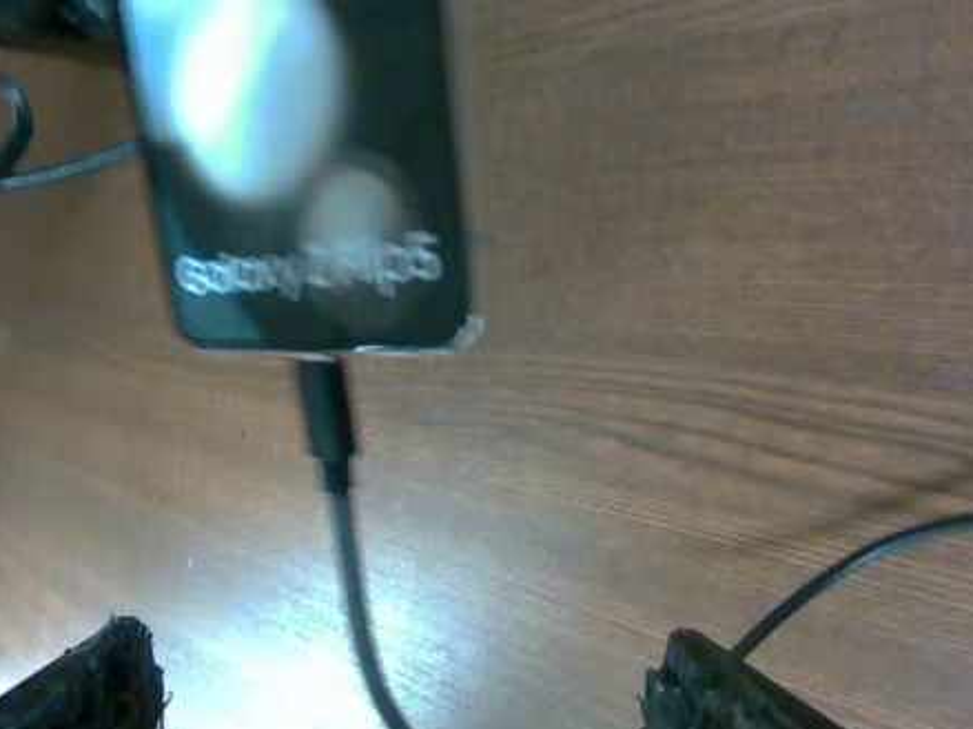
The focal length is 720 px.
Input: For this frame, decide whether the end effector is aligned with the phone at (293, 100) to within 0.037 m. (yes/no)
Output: No
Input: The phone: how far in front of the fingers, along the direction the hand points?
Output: 0.042 m
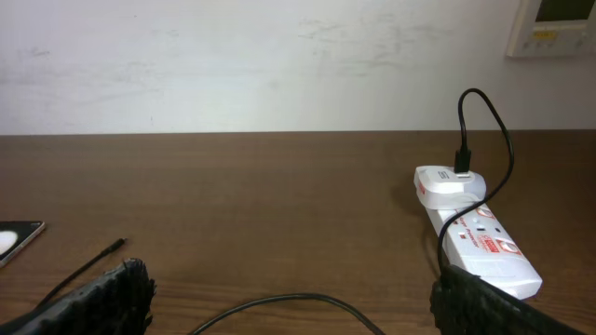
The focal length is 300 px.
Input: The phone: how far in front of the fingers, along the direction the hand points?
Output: 0.234 m
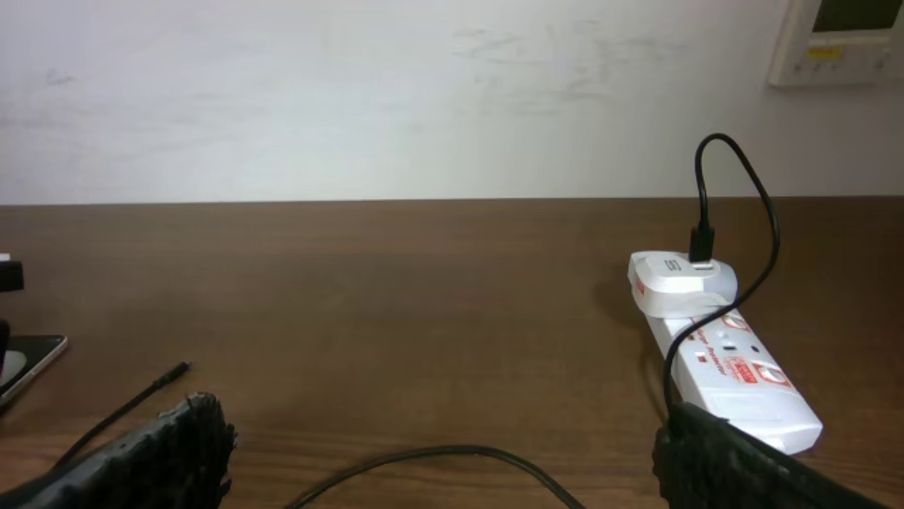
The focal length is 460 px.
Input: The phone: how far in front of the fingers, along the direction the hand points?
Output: 0.234 m
